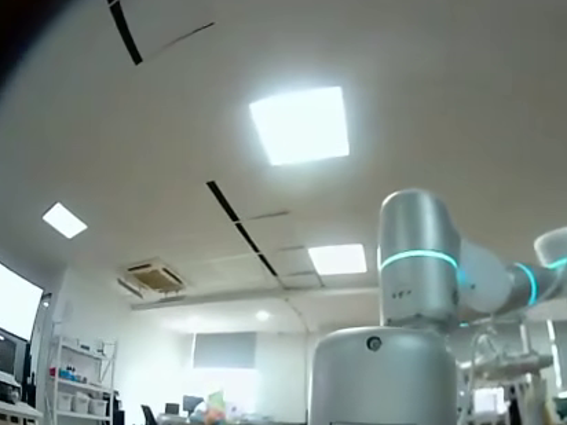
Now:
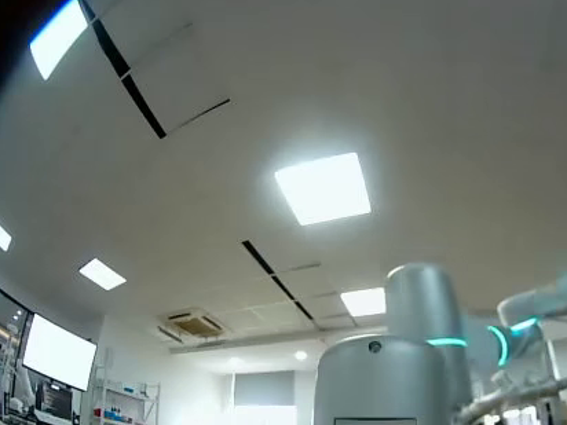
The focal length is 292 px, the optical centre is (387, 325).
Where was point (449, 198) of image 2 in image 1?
[437, 150]
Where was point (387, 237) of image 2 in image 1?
[364, 187]
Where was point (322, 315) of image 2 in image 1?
[287, 272]
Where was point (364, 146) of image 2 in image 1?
[350, 79]
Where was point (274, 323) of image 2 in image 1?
[236, 279]
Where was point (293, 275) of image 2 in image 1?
[259, 224]
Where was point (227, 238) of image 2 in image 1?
[192, 178]
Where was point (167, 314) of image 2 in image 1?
[126, 265]
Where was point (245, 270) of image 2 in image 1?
[209, 215]
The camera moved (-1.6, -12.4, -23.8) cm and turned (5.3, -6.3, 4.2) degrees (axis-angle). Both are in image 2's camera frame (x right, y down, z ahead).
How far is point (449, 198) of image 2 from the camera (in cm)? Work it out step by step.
Match in image 1: (437, 150)
Lens distortion: too large to triangulate
Estimated depth ≈ 215.0 cm
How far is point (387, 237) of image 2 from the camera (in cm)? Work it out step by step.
Match in image 1: (364, 187)
Lens distortion: too large to triangulate
Estimated depth ≈ 254.6 cm
